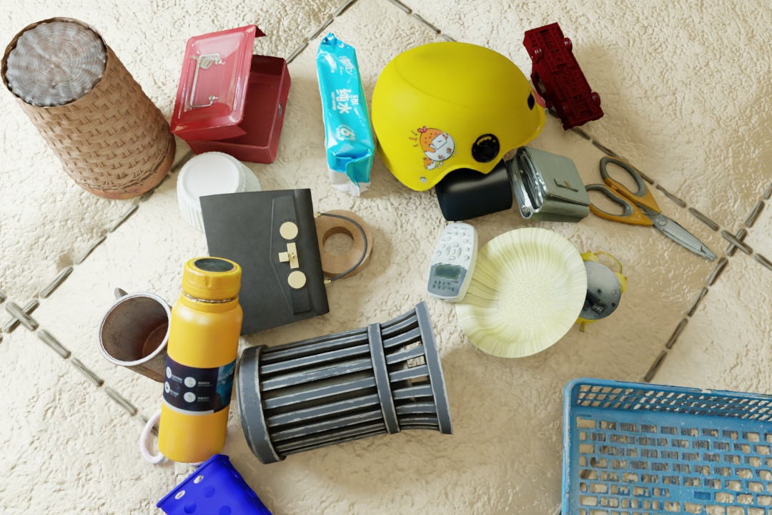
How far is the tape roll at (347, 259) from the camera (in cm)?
90.9
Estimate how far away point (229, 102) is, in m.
0.872
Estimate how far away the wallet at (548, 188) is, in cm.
92.3
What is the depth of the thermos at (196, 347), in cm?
75.7
